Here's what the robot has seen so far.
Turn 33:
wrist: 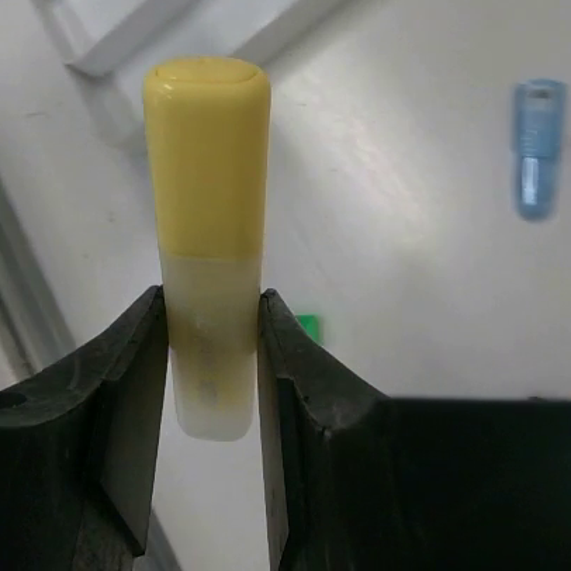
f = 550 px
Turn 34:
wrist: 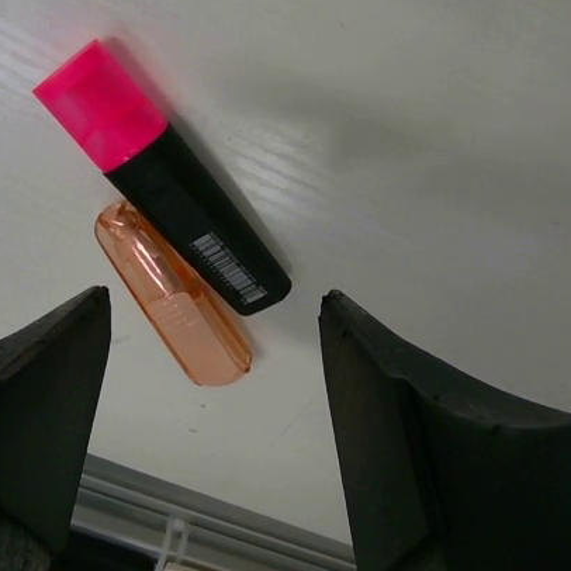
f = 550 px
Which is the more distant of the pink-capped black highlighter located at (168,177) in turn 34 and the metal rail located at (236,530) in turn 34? the metal rail
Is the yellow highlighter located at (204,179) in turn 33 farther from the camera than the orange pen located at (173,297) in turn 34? no
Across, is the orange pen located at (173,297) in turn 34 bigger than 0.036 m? no
